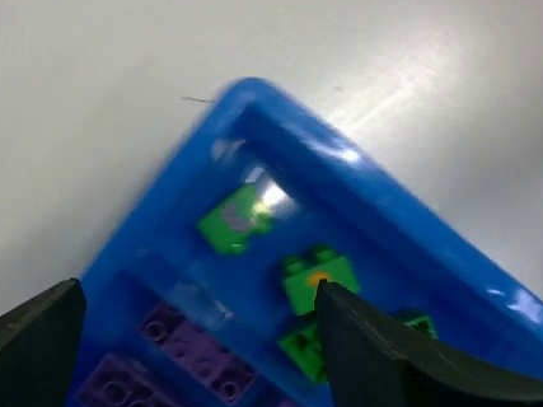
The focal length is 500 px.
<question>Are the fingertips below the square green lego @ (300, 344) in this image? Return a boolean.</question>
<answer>false</answer>
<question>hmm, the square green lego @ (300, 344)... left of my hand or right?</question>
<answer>right</answer>
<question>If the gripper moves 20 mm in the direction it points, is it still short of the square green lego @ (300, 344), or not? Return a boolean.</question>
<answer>true</answer>
